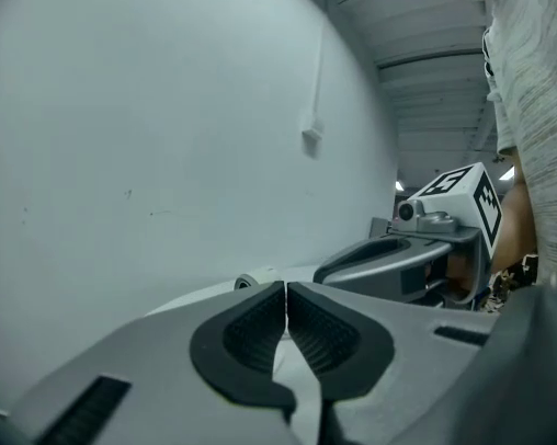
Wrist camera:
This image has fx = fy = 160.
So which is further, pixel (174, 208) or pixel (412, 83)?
pixel (412, 83)
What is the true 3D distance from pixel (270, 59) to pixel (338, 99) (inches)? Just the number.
18
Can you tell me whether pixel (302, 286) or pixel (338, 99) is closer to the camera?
pixel (302, 286)
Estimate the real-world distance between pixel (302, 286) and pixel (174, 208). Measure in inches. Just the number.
14
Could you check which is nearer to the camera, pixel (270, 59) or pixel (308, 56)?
pixel (270, 59)
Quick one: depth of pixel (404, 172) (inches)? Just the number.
144
